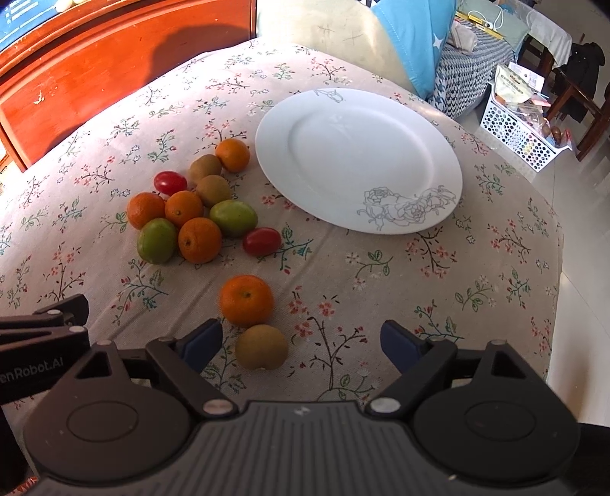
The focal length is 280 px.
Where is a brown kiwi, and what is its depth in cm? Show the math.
Position in the image: (261, 347)
Edges: (235, 347), (288, 347)
Span in the image = 288 − 235 = 53 px
Real span ≈ 3.0 cm
Distance from the camera = focal length × real span ÷ span in the image = 280 × 3.0 ÷ 53 = 15.8 cm
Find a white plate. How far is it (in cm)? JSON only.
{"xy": [358, 160], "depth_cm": 24.9}
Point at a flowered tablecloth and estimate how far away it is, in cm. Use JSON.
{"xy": [438, 289], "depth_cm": 19.8}
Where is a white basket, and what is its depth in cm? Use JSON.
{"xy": [522, 133], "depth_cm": 79.6}
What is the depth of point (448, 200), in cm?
22.2
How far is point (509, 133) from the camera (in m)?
0.85
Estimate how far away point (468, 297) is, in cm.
19.7
